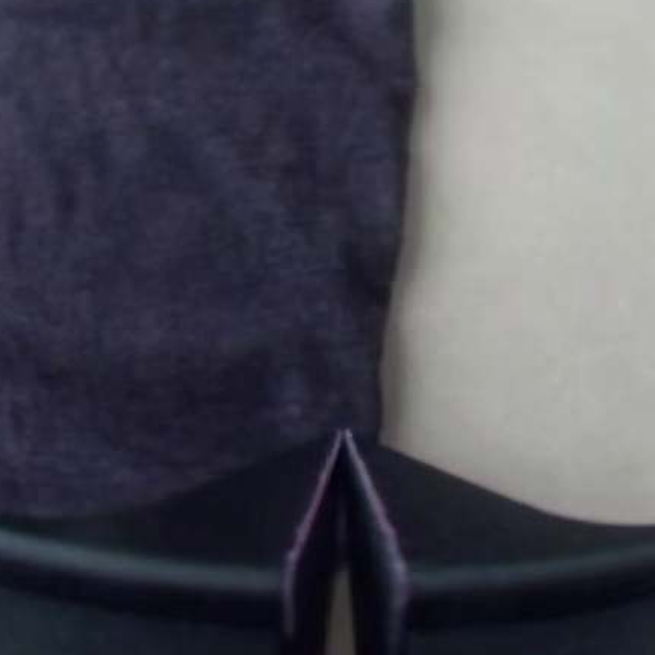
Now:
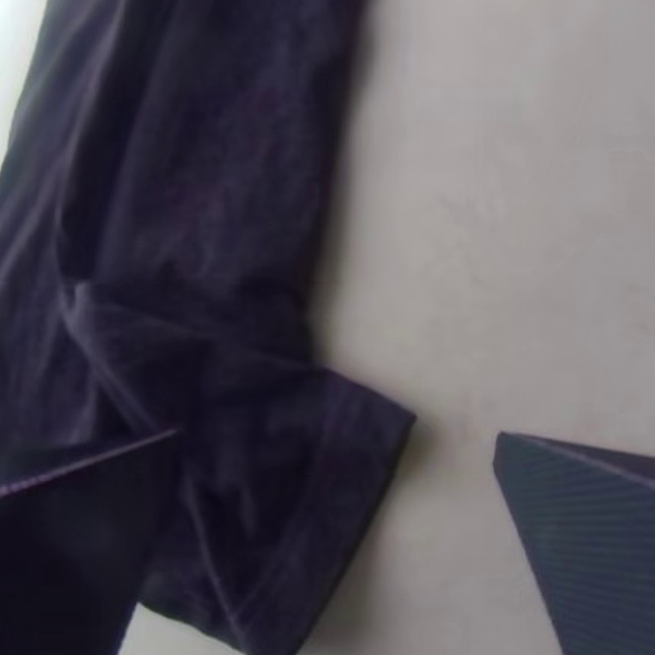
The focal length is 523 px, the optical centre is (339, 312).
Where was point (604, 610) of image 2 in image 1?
on the gripper
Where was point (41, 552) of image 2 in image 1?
on the gripper
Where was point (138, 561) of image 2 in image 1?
on the gripper
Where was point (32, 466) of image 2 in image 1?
on the gripper
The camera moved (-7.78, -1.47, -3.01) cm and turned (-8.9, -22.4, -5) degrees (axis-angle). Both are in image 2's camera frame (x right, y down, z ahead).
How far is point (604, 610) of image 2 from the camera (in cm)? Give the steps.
In image 1: it moves with the camera, so can't triangulate
Depth by eye ≈ 6.3 cm
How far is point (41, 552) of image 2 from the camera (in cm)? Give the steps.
In image 1: it moves with the camera, so can't triangulate
Depth by eye ≈ 5.6 cm
